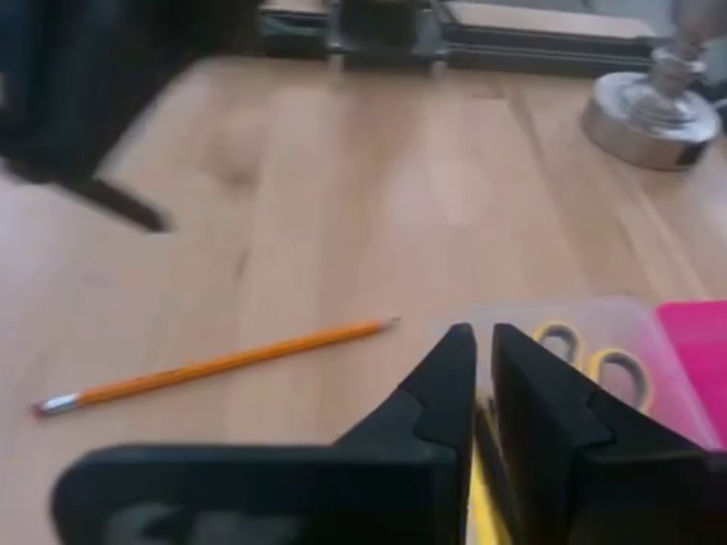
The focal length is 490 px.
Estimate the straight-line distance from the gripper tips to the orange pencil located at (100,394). About 234 mm
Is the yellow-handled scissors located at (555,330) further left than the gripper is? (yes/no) No
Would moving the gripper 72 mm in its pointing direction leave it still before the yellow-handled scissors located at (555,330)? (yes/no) Yes
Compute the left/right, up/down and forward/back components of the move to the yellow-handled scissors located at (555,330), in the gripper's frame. 59 mm to the right / 79 mm down / 164 mm forward
